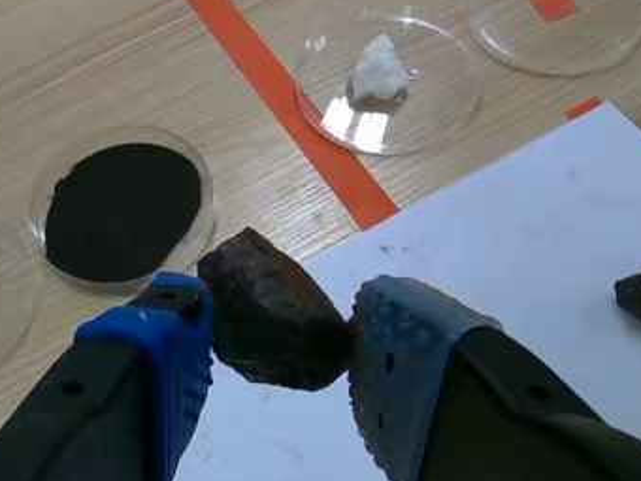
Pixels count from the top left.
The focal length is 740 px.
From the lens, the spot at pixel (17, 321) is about 32.1 centimetres away.
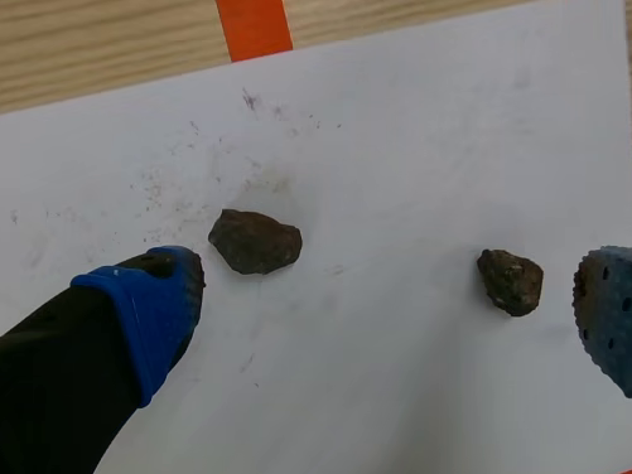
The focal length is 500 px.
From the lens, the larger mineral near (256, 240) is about 15.7 centimetres away.
